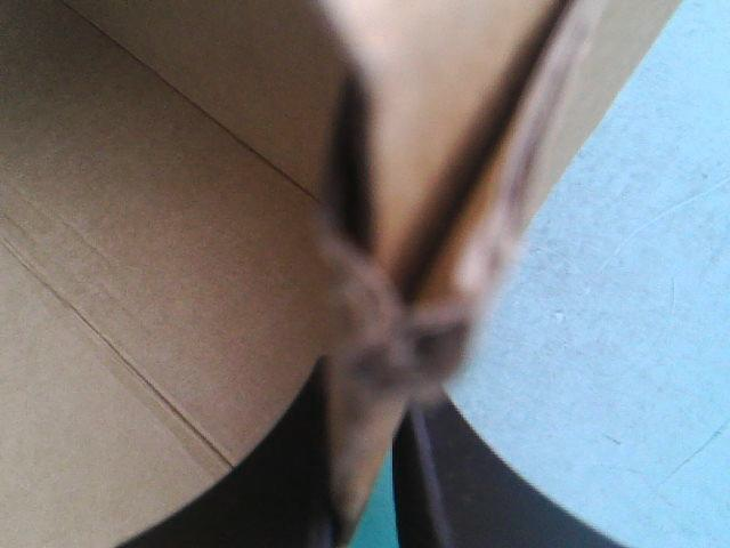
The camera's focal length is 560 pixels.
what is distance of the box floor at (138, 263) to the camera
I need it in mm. Roughly 237 millimetres.
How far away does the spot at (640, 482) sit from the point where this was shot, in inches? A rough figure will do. Close to 8 inches.
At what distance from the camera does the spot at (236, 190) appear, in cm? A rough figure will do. It's about 25 centimetres away.
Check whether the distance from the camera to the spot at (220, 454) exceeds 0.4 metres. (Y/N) N
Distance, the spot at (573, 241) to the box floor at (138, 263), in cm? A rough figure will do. 18 centimetres
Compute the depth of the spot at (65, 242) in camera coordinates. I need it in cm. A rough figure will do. It's 24 centimetres away.
